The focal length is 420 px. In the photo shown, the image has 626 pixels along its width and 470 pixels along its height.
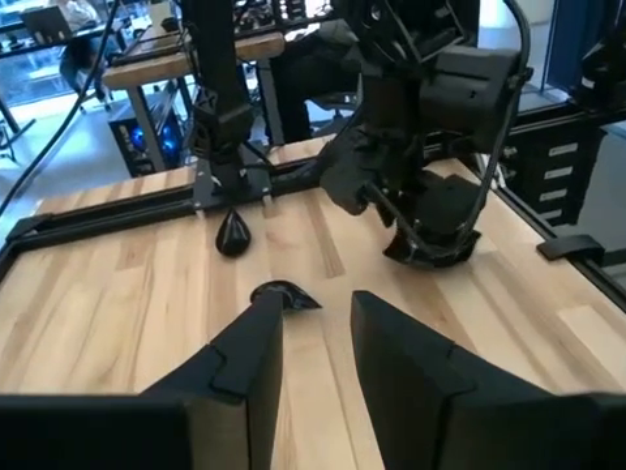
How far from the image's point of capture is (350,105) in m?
2.264

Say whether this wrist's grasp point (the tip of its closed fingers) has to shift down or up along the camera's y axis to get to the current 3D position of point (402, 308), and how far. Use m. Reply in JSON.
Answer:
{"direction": "down", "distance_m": 0.057}

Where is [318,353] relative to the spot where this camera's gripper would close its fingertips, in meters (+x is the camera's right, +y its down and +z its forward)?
(0.003, 0.096, 0.306)

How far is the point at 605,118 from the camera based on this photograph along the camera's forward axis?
697 millimetres

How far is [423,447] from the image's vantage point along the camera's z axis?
0.068 m

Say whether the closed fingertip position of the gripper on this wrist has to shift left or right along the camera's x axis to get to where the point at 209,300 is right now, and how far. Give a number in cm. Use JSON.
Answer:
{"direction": "left", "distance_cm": 12.7}

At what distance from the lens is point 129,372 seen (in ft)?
1.391

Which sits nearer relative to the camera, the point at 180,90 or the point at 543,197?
the point at 543,197

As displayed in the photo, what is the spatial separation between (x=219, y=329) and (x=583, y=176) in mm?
663

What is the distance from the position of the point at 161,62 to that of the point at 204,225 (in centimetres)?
127.6

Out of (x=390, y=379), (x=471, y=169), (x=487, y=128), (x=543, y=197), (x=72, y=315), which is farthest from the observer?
(x=543, y=197)

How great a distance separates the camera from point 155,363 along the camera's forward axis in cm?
43.0

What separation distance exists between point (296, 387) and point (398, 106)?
0.270 metres

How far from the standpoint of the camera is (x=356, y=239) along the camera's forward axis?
0.555 meters

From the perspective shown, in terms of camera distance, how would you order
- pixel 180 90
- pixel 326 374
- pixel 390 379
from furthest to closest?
pixel 180 90 → pixel 326 374 → pixel 390 379

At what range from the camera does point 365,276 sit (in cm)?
49.7

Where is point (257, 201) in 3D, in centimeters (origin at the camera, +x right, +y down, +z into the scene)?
(-8.9, -5.3, 66.9)

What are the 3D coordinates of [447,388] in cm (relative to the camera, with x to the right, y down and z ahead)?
(1.9, 2.2, 6.2)

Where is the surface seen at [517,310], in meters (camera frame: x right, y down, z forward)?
(0.200, 0.074, 0.429)

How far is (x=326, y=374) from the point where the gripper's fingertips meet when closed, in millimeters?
307

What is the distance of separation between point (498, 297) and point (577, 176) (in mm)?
428

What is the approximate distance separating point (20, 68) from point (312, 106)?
3049 millimetres

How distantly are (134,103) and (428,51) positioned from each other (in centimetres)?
172.4

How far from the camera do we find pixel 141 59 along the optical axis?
5.646 feet

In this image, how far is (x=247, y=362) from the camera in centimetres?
6.7

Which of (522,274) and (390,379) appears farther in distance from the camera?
(522,274)

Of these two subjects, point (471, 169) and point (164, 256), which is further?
point (471, 169)
